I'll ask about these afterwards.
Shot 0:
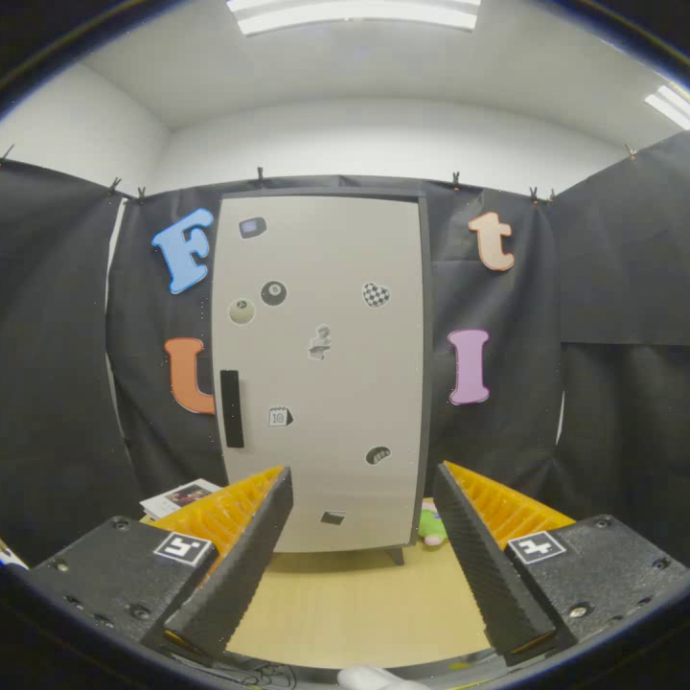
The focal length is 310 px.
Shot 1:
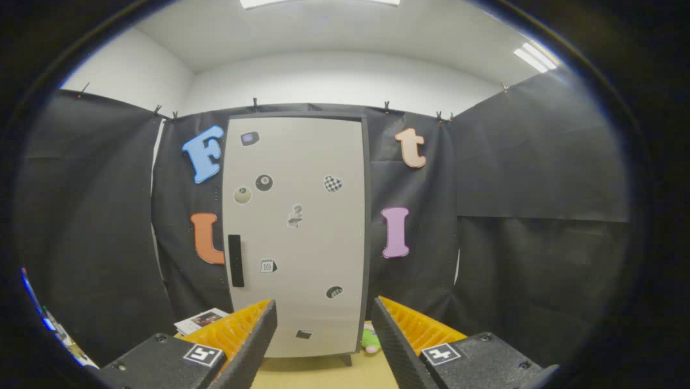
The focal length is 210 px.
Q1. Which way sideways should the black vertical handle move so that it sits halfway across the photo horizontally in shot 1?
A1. right

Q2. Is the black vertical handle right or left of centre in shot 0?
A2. left

